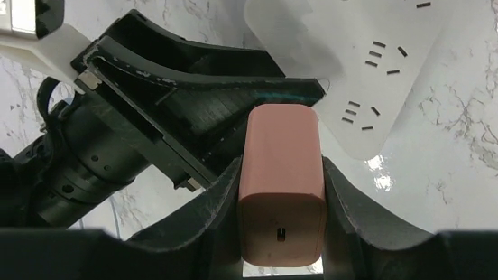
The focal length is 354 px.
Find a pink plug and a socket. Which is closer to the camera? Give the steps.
Pink plug: at (280, 169), depth ≈ 10.8 cm
Socket: at (361, 61), depth ≈ 21.7 cm
Compare the depths: 10.8 < 21.7
Closer to the camera: pink plug
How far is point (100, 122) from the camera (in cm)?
19.8
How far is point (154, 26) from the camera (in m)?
0.24
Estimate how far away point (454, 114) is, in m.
0.24
